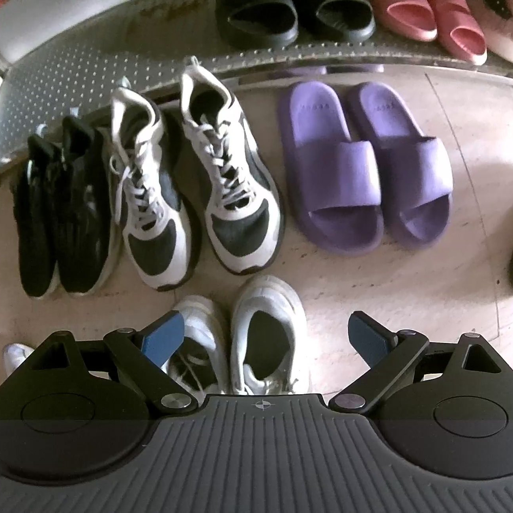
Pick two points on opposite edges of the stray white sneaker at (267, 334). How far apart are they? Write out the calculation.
Actual span ~ 7.7 cm
Opposite edges: (232, 336), (306, 333)
Apparent span = sqrt((306 - 232)**2 + (336 - 333)**2) = 74 px
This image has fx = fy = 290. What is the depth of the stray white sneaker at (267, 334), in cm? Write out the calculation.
Distance = focal length * actual span / apparent span = 290 * 7.7 / 74 = 30.2 cm
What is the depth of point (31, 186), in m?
0.299
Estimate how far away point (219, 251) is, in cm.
32.3
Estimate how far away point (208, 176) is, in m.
0.322
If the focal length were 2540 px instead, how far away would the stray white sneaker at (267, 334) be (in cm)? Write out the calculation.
Distance = focal length * actual span / apparent span = 2540 * 7.7 / 74 = 264.3 cm
